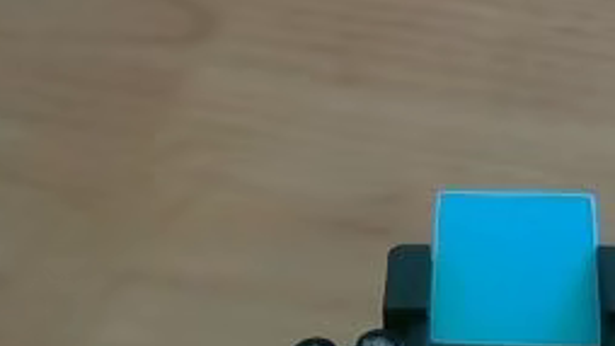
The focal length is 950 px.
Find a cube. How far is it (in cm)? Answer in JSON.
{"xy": [516, 252], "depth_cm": 17.0}
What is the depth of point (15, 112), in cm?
28.5
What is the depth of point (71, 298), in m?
0.245
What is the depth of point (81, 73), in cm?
29.2
